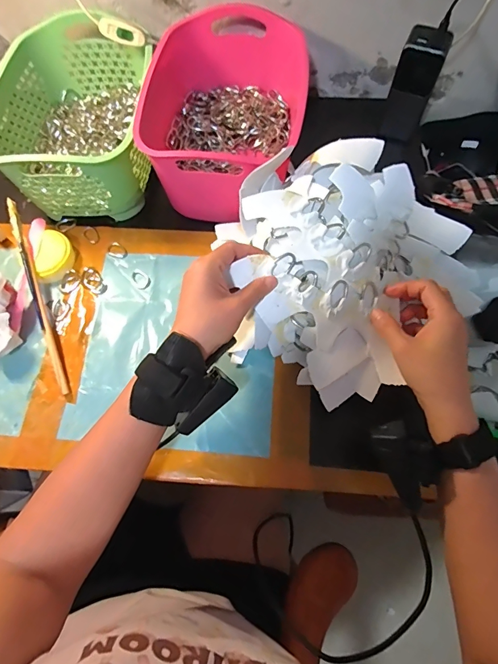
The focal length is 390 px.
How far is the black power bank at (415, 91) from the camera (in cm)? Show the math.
Opposite edges: (434, 27), (389, 140)
Actual size ≈ 17.0 cm
Size in the image = sqrt((434 - 389)^2 + (140 - 27)^2) = 122 px
Distance = focal length * actual size / size in the image = 390 * 17.0 / 122 = 54.3 cm
